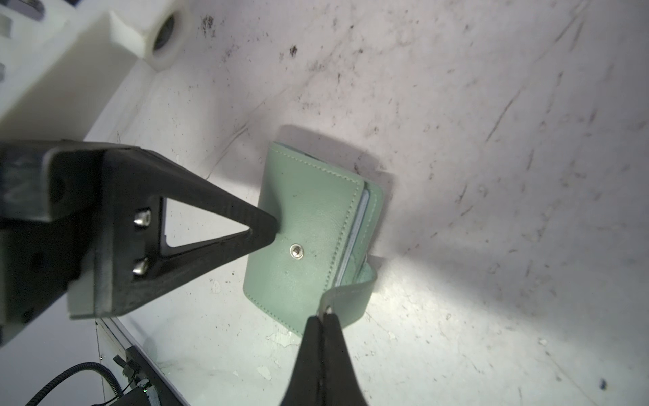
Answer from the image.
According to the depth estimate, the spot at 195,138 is 21 centimeters from the camera.
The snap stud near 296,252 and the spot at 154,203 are 8 centimeters apart.
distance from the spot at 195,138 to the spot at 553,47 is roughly 24 centimeters
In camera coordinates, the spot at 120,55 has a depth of 10 centimeters.
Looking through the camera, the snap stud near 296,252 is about 14 centimeters away.
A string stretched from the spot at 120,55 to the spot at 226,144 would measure 9 centimeters.
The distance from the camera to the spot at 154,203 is 10 centimeters.
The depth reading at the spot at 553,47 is 8 centimeters.
